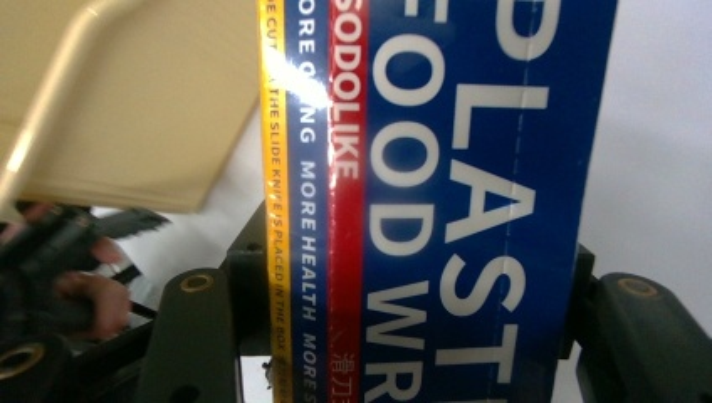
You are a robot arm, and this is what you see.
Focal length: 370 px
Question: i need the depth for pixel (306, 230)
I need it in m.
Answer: 0.066 meters

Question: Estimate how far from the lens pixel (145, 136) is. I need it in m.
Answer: 0.274 meters

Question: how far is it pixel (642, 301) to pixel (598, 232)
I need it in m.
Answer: 0.165 meters

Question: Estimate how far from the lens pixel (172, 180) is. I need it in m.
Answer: 0.313 meters

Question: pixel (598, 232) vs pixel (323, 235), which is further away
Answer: Pixel (598, 232)

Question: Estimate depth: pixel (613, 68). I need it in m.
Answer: 0.216 meters

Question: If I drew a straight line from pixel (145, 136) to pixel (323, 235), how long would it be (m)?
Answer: 0.263 meters

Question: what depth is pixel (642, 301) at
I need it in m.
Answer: 0.066 meters

